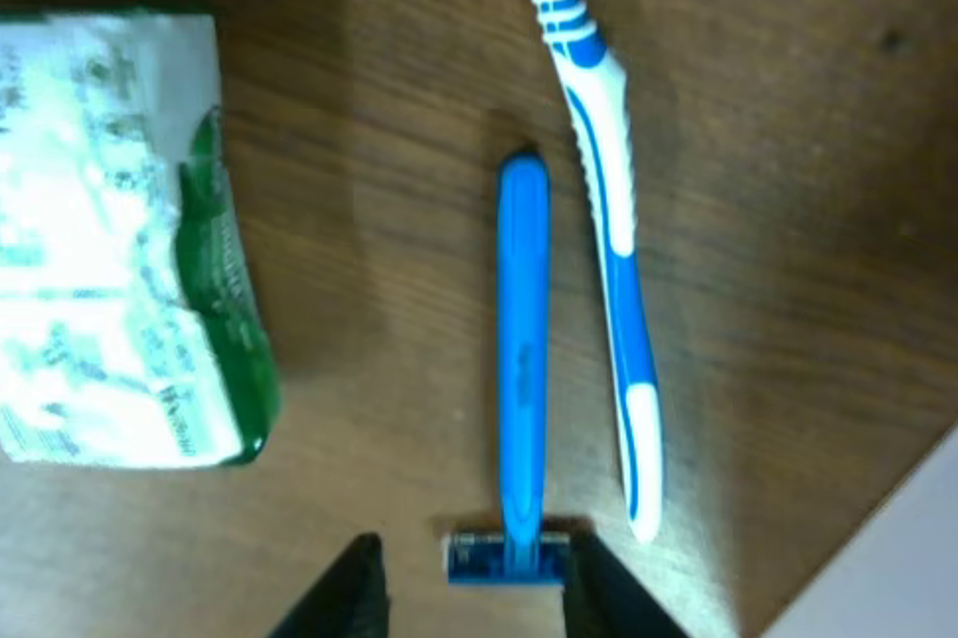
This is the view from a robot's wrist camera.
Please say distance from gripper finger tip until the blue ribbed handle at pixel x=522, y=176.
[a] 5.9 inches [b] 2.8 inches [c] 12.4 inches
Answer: [b] 2.8 inches
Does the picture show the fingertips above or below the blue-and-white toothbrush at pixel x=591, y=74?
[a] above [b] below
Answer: [b] below
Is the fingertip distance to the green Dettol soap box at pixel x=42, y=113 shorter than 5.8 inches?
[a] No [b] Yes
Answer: [b] Yes
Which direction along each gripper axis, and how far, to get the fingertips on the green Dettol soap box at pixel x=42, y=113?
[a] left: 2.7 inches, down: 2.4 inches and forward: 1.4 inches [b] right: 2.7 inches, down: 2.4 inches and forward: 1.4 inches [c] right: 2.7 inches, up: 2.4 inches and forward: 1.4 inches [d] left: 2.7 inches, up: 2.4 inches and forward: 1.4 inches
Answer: [d] left: 2.7 inches, up: 2.4 inches and forward: 1.4 inches
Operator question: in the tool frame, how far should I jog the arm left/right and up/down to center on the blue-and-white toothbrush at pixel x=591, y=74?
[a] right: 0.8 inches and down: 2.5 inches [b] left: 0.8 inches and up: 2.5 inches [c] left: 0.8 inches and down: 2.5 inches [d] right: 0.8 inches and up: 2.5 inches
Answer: [d] right: 0.8 inches and up: 2.5 inches
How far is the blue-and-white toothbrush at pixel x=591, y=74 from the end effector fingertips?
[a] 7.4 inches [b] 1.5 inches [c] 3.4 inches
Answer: [c] 3.4 inches
